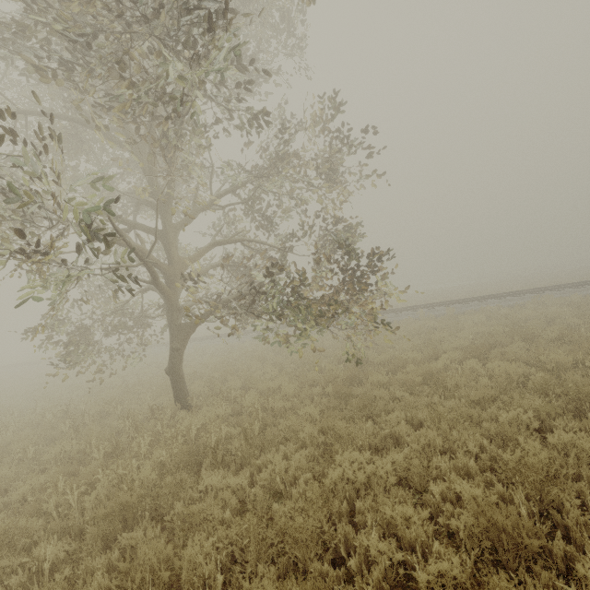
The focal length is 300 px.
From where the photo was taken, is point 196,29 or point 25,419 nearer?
point 196,29

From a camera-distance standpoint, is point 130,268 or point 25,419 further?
point 130,268

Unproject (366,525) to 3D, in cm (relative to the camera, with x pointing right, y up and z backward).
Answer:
(94, -302, -388)

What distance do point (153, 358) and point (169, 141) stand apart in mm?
18616

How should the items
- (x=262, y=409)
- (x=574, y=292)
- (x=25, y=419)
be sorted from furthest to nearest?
(x=574, y=292) → (x=25, y=419) → (x=262, y=409)

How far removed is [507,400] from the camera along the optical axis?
6.02 m

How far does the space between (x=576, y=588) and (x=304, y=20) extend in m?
14.1

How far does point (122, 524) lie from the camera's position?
447 cm

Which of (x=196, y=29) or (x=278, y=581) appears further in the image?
(x=196, y=29)

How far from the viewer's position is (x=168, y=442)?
6332 mm

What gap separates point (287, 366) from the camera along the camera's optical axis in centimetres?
1288

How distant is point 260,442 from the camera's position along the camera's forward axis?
619 cm

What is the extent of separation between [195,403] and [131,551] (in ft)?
17.2

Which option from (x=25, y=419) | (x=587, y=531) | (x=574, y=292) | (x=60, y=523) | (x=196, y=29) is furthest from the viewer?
(x=574, y=292)

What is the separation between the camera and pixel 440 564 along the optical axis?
2820 millimetres

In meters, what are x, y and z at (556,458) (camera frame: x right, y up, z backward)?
(3.93, -2.46, -4.44)

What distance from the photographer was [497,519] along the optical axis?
301 centimetres

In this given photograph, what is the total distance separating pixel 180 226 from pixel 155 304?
13.4 ft

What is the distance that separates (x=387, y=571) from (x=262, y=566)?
4.63ft

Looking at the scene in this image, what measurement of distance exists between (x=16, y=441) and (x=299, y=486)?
797cm

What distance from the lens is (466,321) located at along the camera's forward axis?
15602 millimetres

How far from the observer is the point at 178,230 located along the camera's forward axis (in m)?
9.23

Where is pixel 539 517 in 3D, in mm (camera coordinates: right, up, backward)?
(3061, -2784, -3689)
